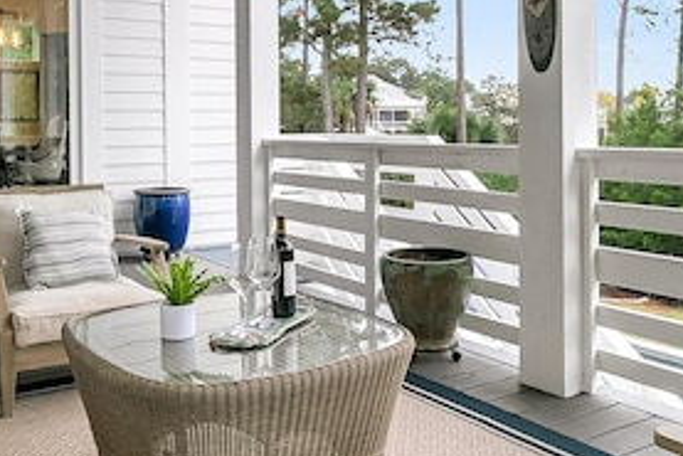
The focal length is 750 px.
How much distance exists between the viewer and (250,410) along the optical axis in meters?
1.81

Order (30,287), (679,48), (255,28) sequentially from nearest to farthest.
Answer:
(30,287) → (679,48) → (255,28)

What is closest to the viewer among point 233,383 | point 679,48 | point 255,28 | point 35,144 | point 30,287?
point 233,383

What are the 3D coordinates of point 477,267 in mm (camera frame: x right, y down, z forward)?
(647, 180, 3869)

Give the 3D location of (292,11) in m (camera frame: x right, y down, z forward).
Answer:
(-0.51, -2.21, 7.47)

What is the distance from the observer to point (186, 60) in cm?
633

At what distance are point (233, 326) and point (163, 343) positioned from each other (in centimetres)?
26

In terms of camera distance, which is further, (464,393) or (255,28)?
(255,28)

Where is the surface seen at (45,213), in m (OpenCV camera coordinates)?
(-1.32, -0.07, 3.24)

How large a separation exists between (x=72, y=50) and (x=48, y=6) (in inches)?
16.7

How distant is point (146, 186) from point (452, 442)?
4.19 meters

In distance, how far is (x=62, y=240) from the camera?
3.16 m

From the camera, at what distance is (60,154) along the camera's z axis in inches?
233

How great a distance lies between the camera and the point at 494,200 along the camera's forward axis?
3.52m

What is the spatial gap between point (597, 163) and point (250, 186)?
96.9 inches

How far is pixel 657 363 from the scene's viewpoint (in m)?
3.14

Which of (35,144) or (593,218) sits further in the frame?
(35,144)

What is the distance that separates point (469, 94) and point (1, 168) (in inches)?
153

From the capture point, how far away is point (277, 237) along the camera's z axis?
7.88ft

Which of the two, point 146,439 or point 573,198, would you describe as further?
point 573,198

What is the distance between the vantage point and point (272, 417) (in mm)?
1852

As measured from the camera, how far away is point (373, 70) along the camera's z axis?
7.25 m

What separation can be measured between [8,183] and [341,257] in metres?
2.99
